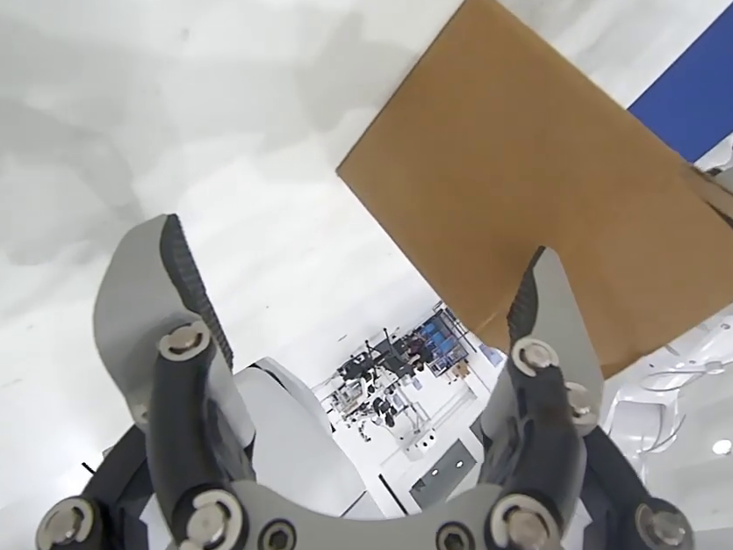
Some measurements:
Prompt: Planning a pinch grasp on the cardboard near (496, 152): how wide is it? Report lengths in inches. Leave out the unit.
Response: 3.3

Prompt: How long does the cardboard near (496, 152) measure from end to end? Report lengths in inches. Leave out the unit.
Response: 4.7

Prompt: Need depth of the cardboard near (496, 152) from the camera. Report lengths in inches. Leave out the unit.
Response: 5.3

